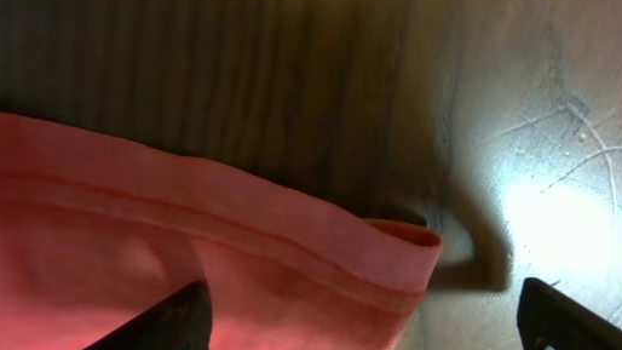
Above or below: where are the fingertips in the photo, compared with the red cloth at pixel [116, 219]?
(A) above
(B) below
B
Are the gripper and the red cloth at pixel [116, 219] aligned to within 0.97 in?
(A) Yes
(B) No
B
